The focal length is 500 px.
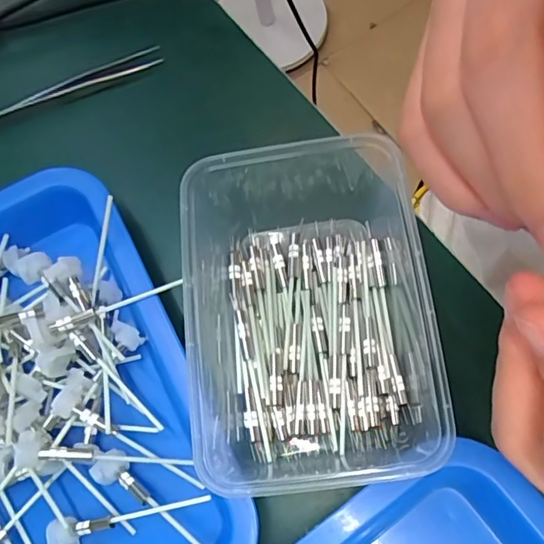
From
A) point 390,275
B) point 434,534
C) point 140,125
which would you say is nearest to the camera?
point 434,534

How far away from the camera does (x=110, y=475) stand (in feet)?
0.861

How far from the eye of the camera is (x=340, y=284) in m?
0.283

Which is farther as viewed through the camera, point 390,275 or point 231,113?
point 231,113

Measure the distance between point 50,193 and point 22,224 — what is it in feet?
0.096

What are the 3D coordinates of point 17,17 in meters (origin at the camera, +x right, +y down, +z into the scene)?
(-0.185, -0.185, 0.397)

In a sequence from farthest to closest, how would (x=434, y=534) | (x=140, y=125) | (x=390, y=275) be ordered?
(x=140, y=125)
(x=390, y=275)
(x=434, y=534)

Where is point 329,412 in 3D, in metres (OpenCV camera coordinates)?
(0.031, 0.075, 0.258)

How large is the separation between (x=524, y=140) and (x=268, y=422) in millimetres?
201

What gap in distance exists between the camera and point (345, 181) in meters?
0.324

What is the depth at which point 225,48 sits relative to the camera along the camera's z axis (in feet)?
1.261

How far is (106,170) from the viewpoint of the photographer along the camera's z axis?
376 millimetres

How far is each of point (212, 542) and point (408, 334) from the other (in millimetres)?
152

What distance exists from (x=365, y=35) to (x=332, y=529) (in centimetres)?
134.7

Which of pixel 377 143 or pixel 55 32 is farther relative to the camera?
pixel 55 32

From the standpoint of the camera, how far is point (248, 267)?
0.297 metres

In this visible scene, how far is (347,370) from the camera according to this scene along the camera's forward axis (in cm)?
26.5

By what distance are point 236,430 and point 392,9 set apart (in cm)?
143.6

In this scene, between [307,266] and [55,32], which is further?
[55,32]

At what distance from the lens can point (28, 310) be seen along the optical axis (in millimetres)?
293

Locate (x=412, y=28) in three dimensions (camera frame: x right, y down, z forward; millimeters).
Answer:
(363, -620, 1317)

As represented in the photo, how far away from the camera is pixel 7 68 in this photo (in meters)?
0.416

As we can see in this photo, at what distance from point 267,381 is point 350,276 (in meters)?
0.076
